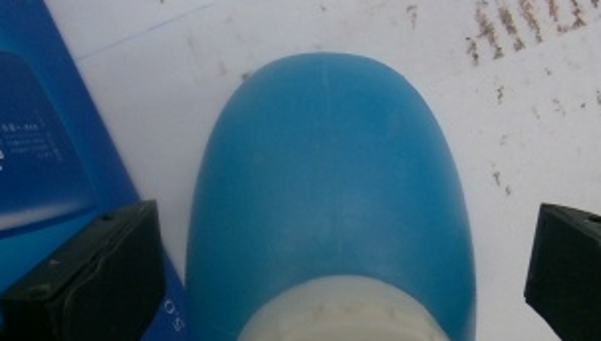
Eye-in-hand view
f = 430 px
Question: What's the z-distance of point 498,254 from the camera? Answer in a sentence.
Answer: The depth of point 498,254 is 24.2 cm.

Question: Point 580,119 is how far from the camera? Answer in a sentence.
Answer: The depth at point 580,119 is 23.2 cm.

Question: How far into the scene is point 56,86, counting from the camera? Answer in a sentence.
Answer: The camera sees point 56,86 at a depth of 19.2 cm.

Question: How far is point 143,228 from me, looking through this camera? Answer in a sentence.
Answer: In this image, the depth of point 143,228 is roughly 9.1 cm.

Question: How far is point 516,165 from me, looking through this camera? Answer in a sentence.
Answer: As far as I can tell, point 516,165 is 23.5 cm from the camera.

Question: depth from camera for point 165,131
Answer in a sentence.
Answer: The distance from the camera to point 165,131 is 22.8 cm.

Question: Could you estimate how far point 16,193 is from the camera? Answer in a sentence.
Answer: The distance between the camera and point 16,193 comes out to 13.9 cm.

